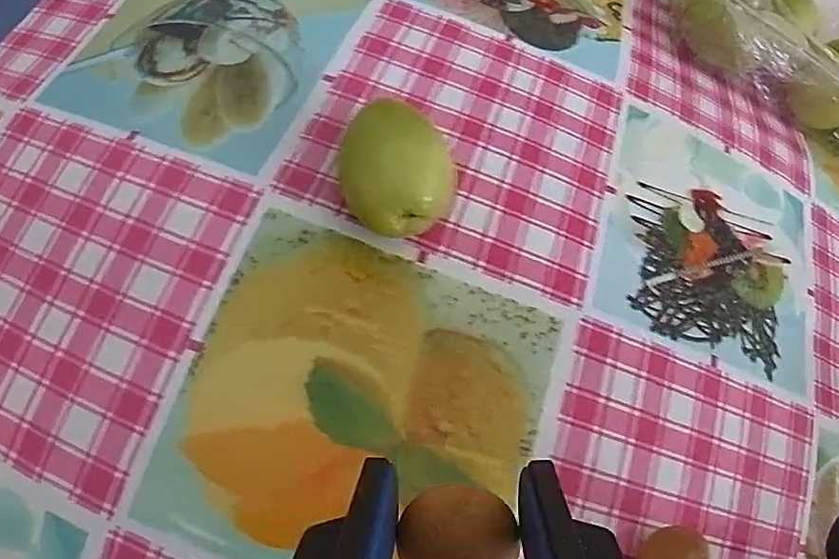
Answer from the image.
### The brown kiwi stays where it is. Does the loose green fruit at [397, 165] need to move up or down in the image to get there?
Down.

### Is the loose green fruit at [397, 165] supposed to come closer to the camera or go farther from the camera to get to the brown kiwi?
Closer.

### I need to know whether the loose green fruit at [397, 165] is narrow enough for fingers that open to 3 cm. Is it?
No.

